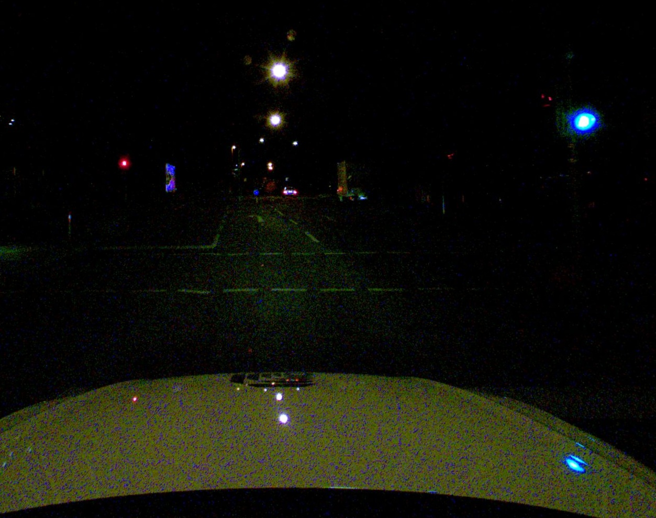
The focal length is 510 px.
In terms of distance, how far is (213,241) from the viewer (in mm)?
13451

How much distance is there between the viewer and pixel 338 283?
8033mm

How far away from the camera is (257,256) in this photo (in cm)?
1082

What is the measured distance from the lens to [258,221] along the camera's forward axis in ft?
68.5

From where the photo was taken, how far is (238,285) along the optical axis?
7.63 meters

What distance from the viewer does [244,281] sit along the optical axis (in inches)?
319

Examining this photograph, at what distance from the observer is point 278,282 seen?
7.97 meters

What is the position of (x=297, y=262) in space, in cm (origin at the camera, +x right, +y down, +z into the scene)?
(-65, 7, 1022)

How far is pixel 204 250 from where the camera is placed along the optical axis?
11.8m

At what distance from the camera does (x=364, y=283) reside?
8015 mm
